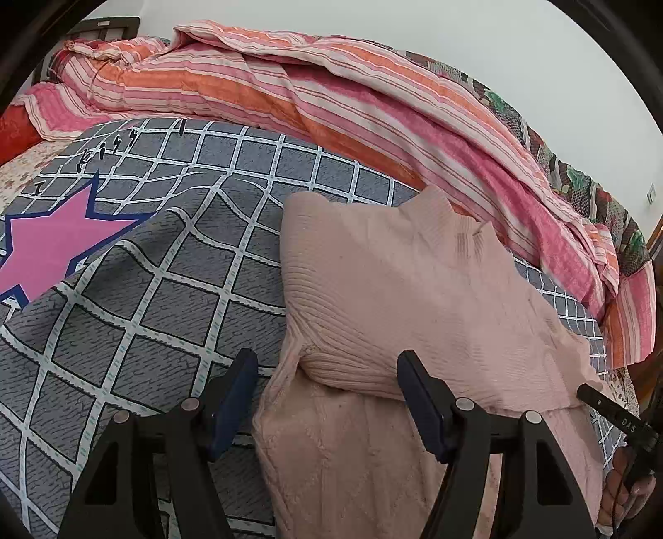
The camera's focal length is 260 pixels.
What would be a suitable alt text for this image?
Black grippers reaching toward a folded pink sweater on a bed.
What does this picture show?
A pale pink knit garment lies on a grey checked sheet, with striped pink and orange fabric behind it and black gripper jaws in the foreground.
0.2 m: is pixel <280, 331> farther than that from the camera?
No.
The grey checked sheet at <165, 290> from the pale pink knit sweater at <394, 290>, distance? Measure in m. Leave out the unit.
0.141
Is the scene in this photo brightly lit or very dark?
It is brightly lit, with most things clearly visible.
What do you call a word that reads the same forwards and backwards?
A palindrome
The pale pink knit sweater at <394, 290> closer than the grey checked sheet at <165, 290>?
No.
